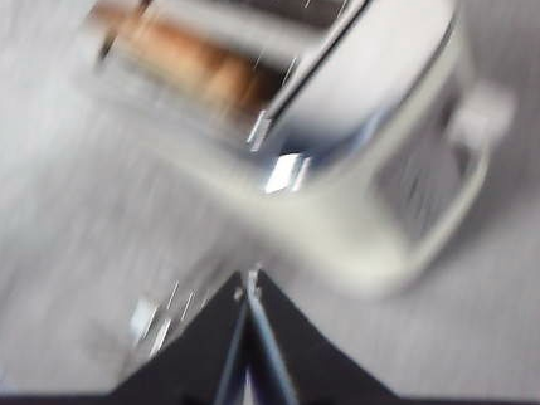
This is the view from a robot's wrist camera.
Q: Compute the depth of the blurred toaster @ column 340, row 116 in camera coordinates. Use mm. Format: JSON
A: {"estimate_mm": 271}
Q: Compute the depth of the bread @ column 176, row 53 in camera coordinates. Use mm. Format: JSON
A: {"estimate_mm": 345}
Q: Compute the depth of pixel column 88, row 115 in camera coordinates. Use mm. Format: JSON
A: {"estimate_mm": 647}
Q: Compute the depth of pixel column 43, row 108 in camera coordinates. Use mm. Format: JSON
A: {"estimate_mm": 687}
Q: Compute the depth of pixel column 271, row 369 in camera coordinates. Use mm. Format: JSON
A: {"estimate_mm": 97}
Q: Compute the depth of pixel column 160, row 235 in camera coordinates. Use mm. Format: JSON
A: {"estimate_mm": 521}
